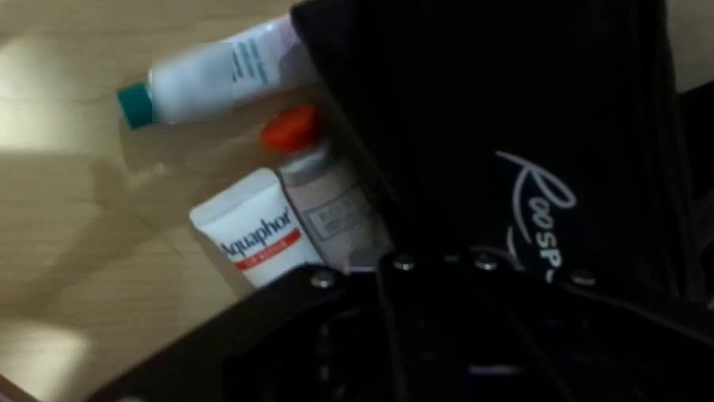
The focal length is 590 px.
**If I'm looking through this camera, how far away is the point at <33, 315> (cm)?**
From the lens, the point at <33, 315> is about 17.2 centimeters away.

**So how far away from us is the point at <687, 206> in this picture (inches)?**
In camera coordinates, the point at <687, 206> has a depth of 6.6 inches.

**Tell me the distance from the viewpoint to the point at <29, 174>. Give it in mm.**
The z-distance from the camera to the point at <29, 174> is 158 millimeters.

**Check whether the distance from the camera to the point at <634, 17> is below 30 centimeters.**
Yes.

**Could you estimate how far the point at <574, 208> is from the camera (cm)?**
From the lens, the point at <574, 208> is about 16.5 centimeters away.

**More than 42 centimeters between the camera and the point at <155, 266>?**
No.

